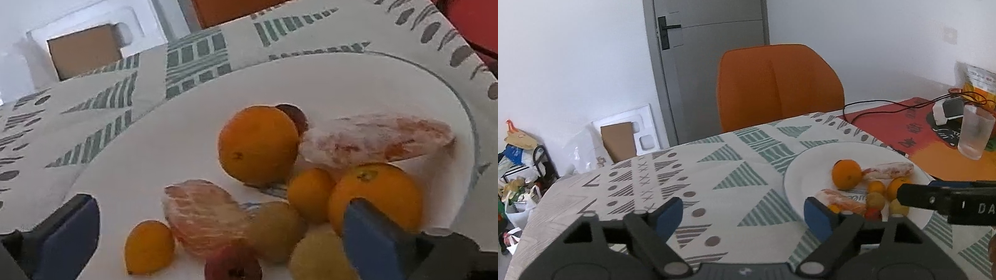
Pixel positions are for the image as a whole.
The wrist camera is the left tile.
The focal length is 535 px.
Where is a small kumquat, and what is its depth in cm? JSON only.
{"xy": [150, 246], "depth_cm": 24.3}
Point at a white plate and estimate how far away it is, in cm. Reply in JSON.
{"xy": [131, 148], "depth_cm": 30.7}
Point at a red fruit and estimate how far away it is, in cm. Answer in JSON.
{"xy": [234, 271], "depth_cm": 21.1}
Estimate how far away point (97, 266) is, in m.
0.238
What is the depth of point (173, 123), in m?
0.318
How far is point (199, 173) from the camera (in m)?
0.299
